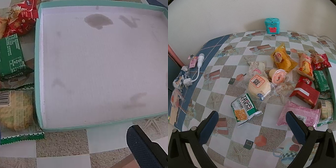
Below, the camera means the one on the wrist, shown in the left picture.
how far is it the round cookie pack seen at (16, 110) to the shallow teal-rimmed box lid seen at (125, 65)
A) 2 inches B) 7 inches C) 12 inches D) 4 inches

B

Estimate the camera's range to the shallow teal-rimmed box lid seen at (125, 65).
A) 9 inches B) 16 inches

A

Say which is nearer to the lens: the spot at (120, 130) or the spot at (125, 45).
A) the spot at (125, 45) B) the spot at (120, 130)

B

